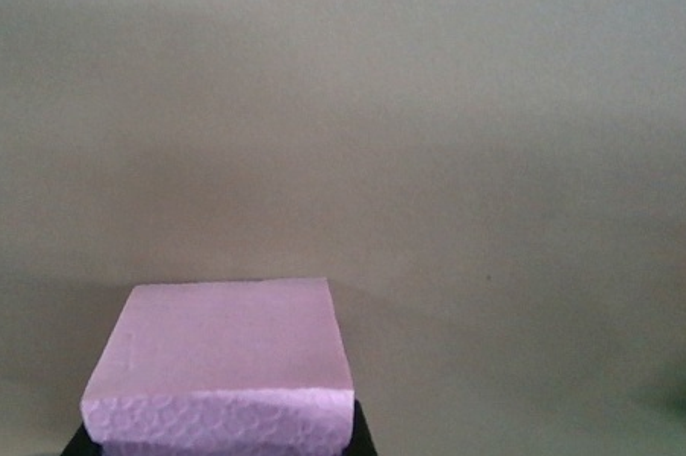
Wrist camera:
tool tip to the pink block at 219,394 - 4.8cm
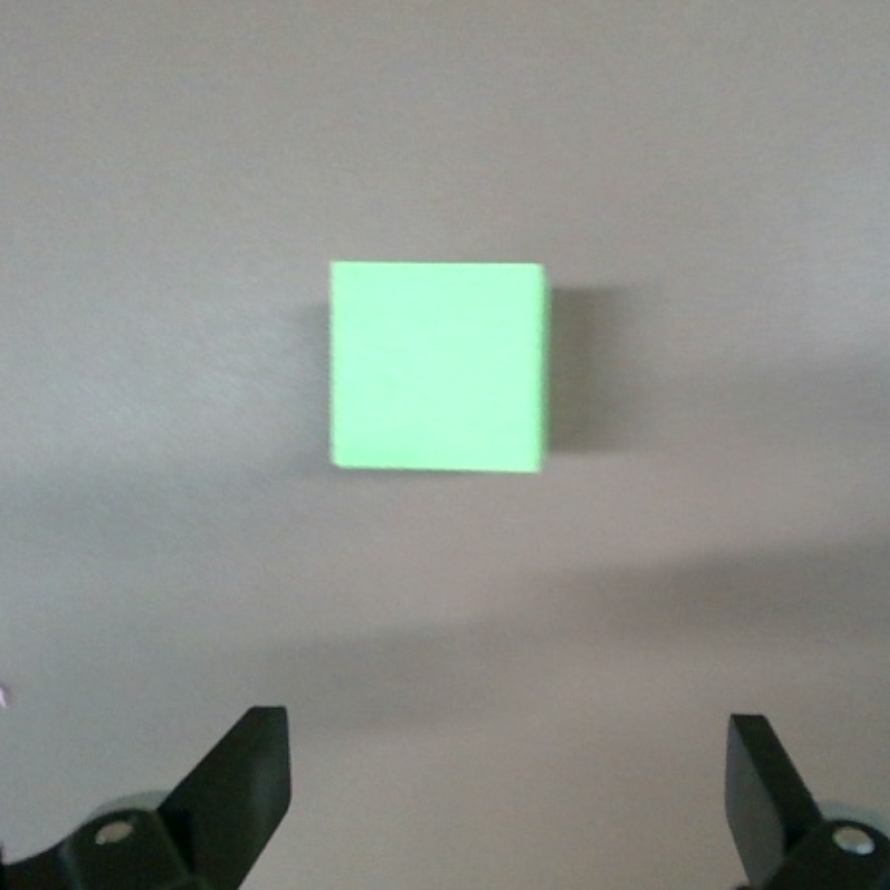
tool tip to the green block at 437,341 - 11.6cm
